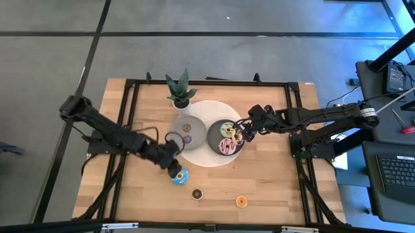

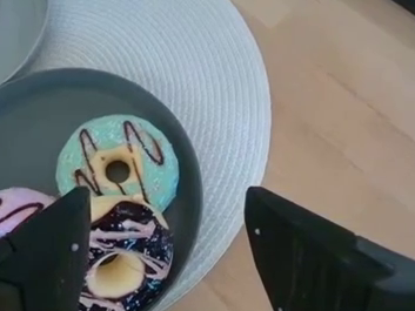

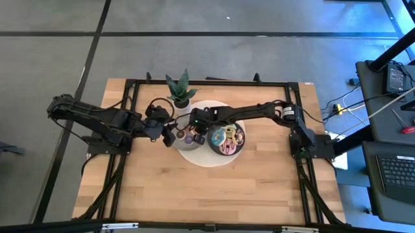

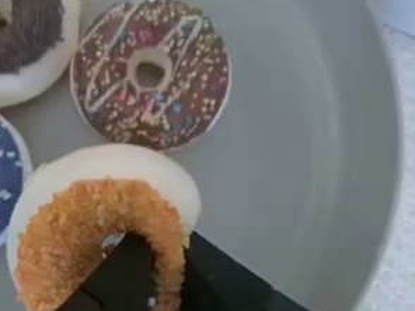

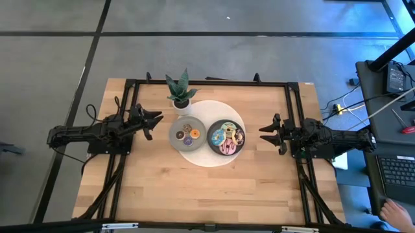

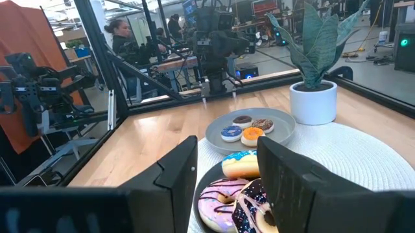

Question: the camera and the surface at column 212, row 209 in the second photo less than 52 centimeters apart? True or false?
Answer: true

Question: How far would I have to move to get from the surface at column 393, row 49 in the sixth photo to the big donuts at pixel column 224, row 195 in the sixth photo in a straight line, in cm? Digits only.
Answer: 405.9

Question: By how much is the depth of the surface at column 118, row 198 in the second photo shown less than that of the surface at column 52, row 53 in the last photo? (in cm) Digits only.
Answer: 286.1

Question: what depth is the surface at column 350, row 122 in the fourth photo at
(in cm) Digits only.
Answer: 15.5

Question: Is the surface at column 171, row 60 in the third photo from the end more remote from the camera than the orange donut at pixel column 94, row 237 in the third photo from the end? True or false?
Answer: true

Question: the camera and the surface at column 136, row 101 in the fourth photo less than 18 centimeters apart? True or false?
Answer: true

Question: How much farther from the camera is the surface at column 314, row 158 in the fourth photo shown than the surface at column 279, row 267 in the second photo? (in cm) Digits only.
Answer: 6.4

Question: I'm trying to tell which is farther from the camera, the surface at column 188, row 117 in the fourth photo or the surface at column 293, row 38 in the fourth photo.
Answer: surface at column 293, row 38 in the fourth photo

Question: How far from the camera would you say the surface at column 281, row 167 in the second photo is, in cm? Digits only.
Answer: 29.6

